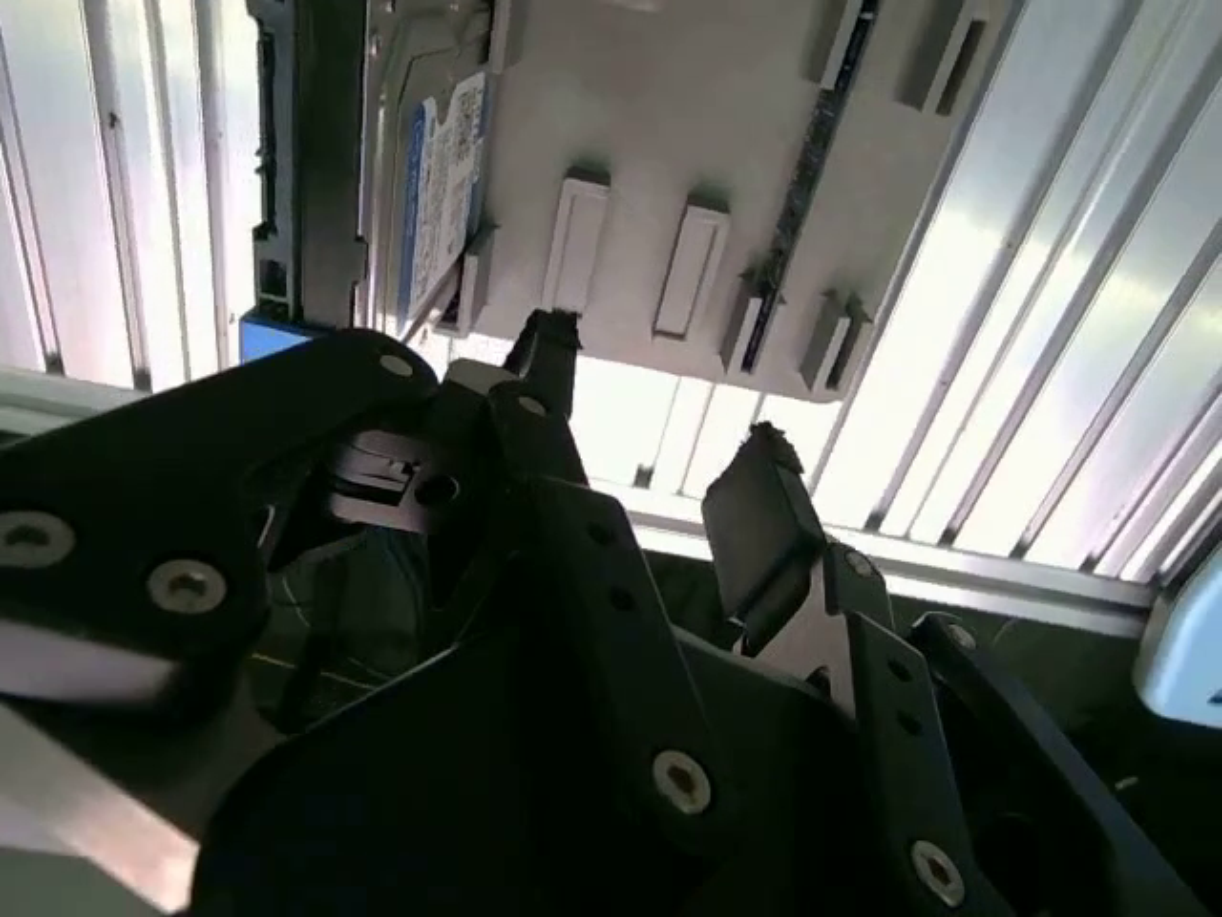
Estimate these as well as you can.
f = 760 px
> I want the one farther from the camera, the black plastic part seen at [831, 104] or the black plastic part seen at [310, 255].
The black plastic part seen at [831, 104]
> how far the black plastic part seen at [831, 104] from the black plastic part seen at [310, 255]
~19.0 cm
